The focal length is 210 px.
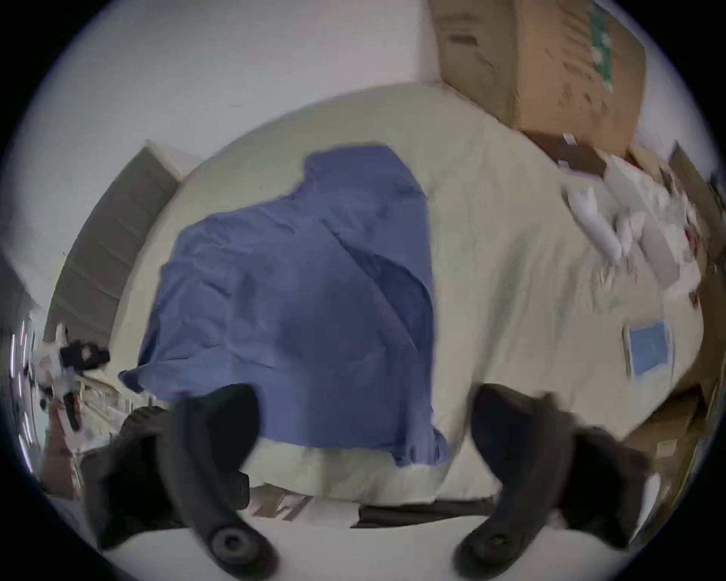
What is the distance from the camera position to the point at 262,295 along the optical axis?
0.260 m

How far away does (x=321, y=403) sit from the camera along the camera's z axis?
193 millimetres

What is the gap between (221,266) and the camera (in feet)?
0.991

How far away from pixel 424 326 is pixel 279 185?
0.378 metres

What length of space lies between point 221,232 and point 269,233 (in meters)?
0.123

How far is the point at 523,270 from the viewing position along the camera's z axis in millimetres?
202

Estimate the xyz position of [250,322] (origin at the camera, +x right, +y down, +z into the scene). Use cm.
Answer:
(-14.1, 4.0, 24.6)

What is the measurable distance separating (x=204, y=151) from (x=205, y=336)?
1.177m

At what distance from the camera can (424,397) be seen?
0.577 ft

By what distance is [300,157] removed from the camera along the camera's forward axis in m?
0.412

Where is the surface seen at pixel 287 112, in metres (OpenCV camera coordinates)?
(-0.331, -0.784, 0.692)

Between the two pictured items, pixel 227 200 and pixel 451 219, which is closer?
pixel 451 219

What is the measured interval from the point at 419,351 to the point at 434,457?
0.102m

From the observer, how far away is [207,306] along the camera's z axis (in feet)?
0.912

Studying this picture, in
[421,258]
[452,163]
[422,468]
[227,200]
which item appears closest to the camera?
[422,468]

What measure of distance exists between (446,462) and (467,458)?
0.021 m

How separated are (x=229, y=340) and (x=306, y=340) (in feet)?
0.389

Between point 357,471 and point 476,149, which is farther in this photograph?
point 476,149

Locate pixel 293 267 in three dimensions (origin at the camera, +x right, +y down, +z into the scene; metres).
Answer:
(-0.089, -0.030, 0.265)

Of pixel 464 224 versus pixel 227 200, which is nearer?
pixel 464 224

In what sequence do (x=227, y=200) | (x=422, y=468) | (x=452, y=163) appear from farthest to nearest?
(x=227, y=200)
(x=452, y=163)
(x=422, y=468)

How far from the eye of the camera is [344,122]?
0.457 metres

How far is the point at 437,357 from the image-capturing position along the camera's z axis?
19.1cm
